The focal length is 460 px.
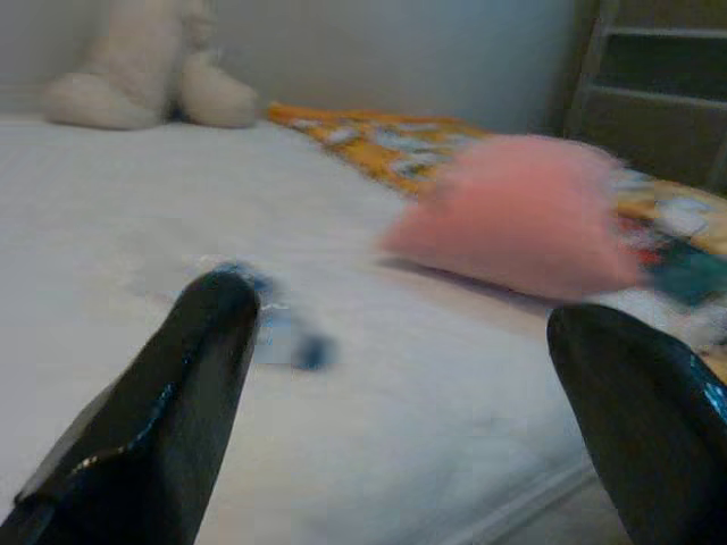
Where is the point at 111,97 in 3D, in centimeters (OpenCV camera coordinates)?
(-54.5, -37.7, 98.4)

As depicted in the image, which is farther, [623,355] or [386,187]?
[386,187]

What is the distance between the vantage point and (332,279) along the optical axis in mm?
513

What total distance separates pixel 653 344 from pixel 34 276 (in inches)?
20.51

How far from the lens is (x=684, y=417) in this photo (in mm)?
65

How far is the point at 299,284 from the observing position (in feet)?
1.62

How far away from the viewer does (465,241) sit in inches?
19.93

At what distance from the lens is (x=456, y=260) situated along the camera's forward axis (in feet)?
1.69

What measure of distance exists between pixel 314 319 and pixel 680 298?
465 millimetres

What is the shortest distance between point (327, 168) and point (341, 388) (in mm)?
643

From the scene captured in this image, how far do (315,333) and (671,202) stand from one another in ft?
2.06

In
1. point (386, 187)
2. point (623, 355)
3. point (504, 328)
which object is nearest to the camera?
point (623, 355)

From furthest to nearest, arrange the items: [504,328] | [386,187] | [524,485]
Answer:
[386,187]
[504,328]
[524,485]

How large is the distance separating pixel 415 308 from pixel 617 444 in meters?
0.40

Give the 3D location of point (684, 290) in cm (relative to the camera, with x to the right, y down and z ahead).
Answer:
(40.5, 2.2, 58.6)

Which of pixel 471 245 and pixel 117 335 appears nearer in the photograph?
pixel 117 335

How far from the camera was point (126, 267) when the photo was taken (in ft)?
1.58

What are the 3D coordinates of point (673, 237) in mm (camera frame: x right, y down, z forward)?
(440, -51, 662)

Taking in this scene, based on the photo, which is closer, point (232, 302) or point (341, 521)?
point (232, 302)

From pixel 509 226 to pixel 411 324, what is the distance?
0.15 m

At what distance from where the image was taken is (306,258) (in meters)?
0.56

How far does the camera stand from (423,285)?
0.53 metres

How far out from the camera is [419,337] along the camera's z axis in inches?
17.29
